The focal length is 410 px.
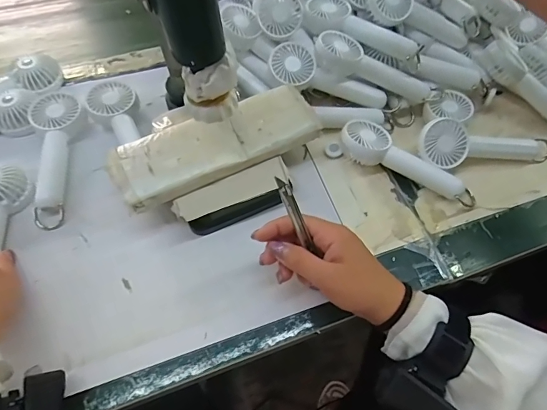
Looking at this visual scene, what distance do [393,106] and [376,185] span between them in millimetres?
117

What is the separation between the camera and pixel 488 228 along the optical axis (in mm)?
425

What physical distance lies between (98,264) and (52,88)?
0.25 m

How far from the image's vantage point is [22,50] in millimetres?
612

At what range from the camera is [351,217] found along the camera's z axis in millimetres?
441

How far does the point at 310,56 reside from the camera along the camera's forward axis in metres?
0.49

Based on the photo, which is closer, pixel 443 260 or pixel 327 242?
pixel 327 242

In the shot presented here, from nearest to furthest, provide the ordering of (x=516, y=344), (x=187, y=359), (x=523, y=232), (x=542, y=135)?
1. (x=516, y=344)
2. (x=187, y=359)
3. (x=523, y=232)
4. (x=542, y=135)

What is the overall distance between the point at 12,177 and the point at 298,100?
1.021 feet

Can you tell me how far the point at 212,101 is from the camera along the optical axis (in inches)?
14.59

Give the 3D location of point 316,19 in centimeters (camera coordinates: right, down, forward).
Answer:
(5.5, -22.9, 49.8)

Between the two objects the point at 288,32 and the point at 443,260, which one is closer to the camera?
the point at 443,260

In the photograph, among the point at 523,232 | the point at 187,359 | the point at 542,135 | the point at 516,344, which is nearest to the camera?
the point at 516,344

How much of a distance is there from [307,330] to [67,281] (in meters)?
0.24

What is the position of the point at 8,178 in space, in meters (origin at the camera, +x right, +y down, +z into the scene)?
(-0.272, -0.028, 0.455)

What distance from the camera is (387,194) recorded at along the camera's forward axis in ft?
1.49

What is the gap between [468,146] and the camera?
0.45 meters

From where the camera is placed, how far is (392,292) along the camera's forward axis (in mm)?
344

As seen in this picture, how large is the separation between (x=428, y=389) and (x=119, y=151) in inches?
14.36

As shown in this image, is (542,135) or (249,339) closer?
(249,339)

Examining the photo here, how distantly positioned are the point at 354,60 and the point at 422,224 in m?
0.21

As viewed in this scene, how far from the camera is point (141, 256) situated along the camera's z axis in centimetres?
43.0

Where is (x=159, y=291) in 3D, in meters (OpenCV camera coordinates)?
(-0.108, 0.083, 0.411)
